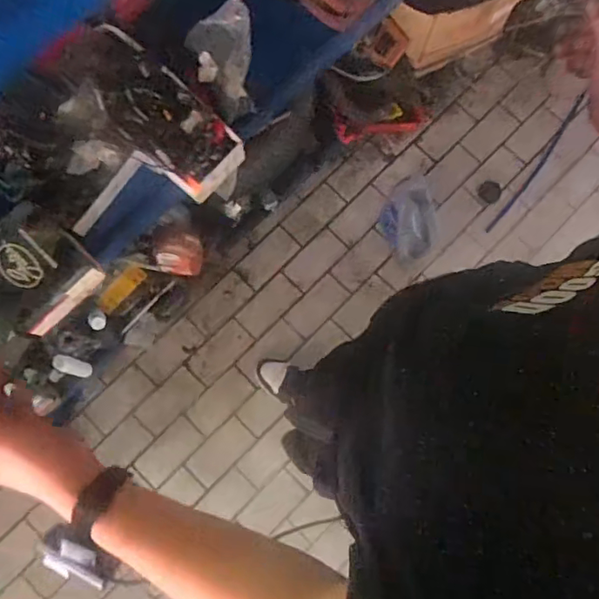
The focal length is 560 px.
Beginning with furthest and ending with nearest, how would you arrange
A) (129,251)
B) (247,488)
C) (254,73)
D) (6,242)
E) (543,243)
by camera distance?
1. (543,243)
2. (247,488)
3. (129,251)
4. (254,73)
5. (6,242)

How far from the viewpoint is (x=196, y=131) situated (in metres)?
0.96

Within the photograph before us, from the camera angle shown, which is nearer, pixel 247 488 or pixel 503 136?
pixel 247 488

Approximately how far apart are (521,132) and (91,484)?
1839 millimetres

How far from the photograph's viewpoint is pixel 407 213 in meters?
1.50

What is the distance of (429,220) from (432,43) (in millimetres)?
488

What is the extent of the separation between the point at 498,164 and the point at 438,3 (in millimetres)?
563

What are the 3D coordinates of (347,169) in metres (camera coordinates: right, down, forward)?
(0.155, -0.417, 1.790)

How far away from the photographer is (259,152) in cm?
136.5

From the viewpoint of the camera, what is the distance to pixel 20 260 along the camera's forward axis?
884 millimetres

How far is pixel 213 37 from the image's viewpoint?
3.297ft

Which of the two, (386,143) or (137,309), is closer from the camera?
(137,309)

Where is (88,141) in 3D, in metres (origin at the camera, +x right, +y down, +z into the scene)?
(-0.358, -0.268, 0.946)

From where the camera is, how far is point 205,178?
0.97 metres

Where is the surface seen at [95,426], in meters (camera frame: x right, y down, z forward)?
(-0.588, 0.365, 1.599)

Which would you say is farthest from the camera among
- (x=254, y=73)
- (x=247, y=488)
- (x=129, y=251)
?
(x=247, y=488)

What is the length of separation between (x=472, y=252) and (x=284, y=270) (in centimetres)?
60.6

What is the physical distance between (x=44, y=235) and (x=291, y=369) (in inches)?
35.41

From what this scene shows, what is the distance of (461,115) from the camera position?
1885mm

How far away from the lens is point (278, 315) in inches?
66.68

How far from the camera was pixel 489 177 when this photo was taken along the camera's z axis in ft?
5.98

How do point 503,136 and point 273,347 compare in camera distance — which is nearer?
point 273,347

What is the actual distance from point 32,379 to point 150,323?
0.31 metres
